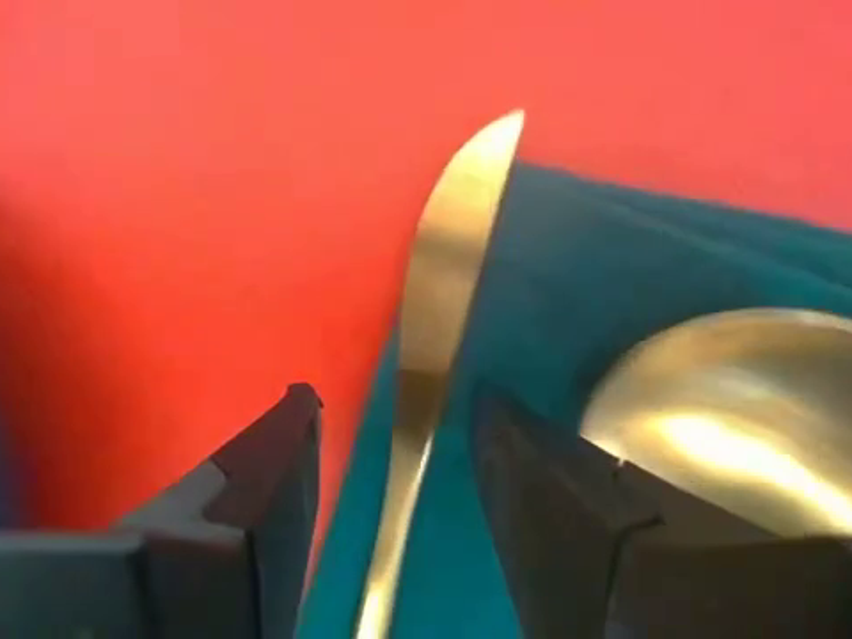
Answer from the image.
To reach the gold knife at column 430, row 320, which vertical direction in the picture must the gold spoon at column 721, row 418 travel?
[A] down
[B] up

B

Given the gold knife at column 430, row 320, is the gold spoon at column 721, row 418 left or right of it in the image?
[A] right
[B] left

A

